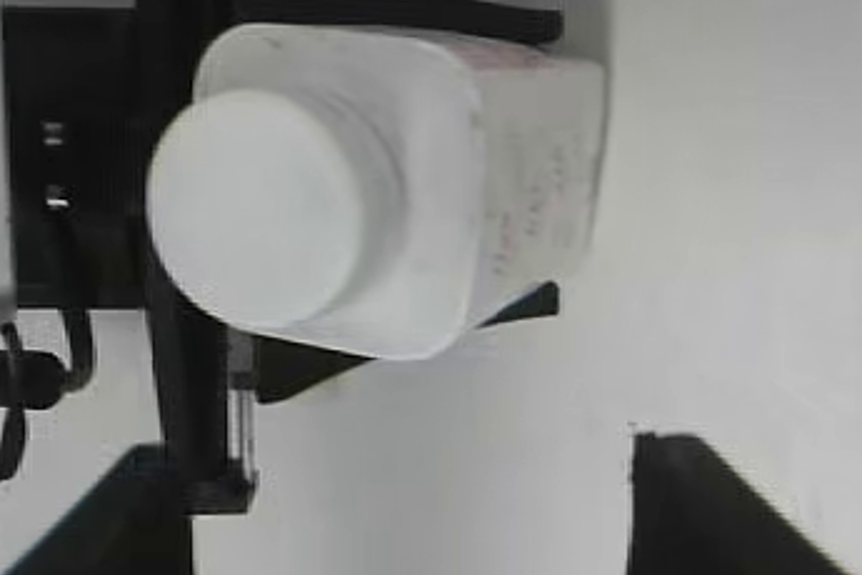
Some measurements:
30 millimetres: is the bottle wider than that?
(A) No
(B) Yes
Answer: B
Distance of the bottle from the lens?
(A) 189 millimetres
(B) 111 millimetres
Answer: A
